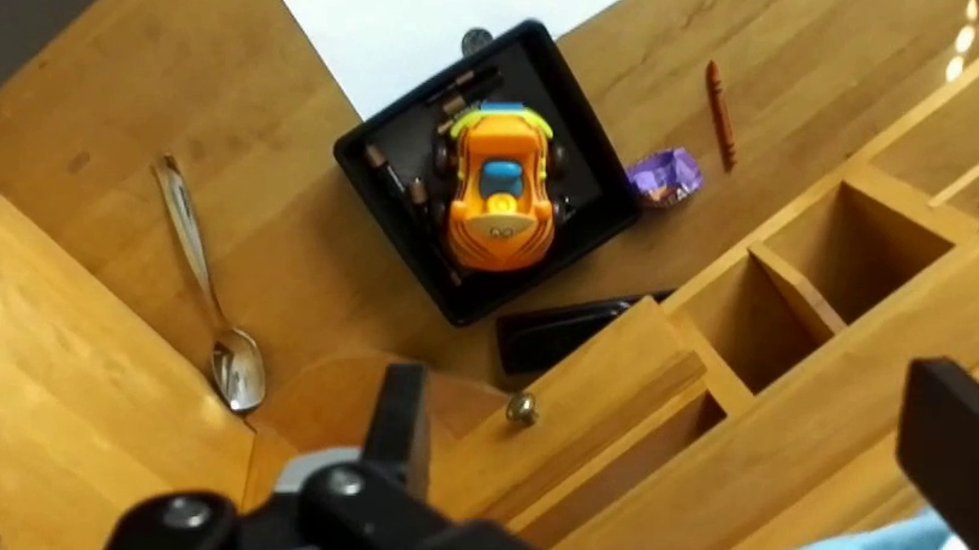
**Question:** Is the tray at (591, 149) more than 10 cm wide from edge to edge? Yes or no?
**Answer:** yes

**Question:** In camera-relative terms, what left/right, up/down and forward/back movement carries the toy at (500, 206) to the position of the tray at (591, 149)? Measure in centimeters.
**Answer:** 6.8 cm to the right; 4.7 cm up; 4.5 cm forward

